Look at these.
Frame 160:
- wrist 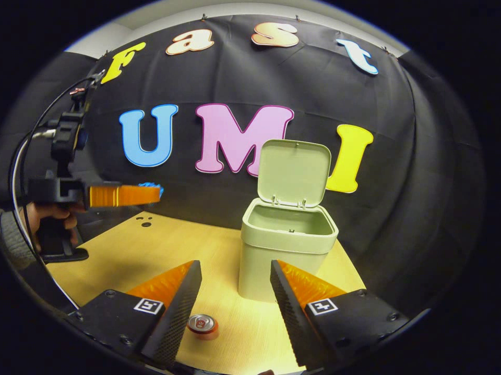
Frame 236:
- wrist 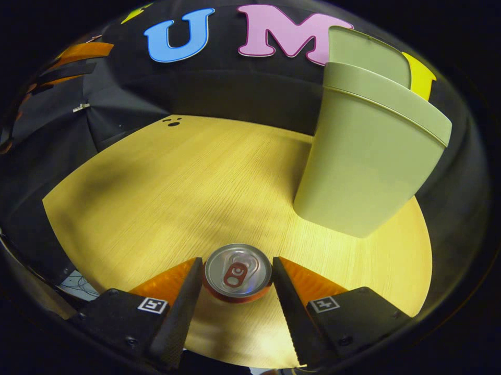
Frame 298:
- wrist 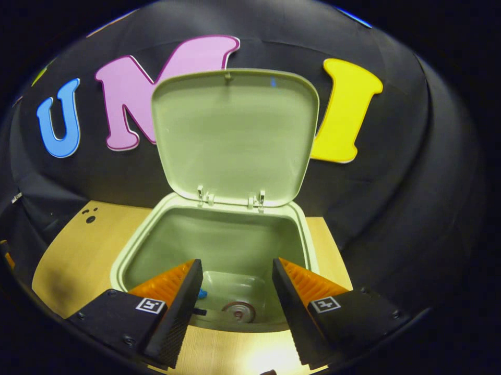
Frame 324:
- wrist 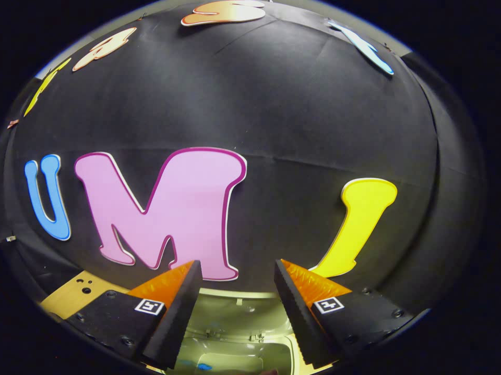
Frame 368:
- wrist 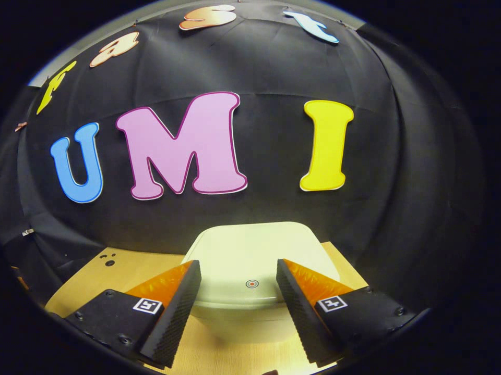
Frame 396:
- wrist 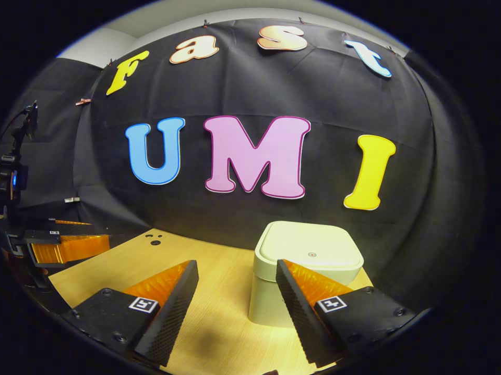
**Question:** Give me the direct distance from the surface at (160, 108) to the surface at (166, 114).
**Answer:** ~49 mm

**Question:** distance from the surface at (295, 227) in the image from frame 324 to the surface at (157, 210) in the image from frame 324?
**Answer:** Somewhere around 233 mm.

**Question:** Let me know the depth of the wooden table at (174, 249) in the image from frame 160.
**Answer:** About 554 mm from the camera.

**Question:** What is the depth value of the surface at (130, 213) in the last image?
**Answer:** 729 mm or so.

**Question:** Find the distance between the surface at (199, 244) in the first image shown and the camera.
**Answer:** About 621 mm.

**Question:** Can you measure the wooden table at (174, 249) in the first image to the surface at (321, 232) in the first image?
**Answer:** Around 526 mm.

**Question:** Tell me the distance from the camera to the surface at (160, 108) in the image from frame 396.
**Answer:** The surface at (160, 108) in the image from frame 396 sits about 527 mm away.

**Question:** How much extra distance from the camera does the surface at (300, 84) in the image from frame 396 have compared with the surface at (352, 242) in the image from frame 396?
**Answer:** By about 144 mm.

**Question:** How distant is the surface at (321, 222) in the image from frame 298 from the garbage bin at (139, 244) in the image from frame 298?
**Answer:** Straight line: 605 mm.

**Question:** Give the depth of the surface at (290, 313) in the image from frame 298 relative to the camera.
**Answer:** Roughly 76 mm.

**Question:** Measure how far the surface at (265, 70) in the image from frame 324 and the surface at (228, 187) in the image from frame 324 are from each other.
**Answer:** Close to 221 mm.

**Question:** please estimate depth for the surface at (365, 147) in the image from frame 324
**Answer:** The depth is 237 mm.

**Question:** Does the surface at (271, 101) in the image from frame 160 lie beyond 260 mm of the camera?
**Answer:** yep

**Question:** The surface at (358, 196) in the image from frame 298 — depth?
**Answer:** It's about 488 mm away.

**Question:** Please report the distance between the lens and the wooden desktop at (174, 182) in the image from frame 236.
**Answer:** Approximately 336 mm.

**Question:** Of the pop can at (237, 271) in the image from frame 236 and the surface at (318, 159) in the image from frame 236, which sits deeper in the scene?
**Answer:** I think the surface at (318, 159) in the image from frame 236.

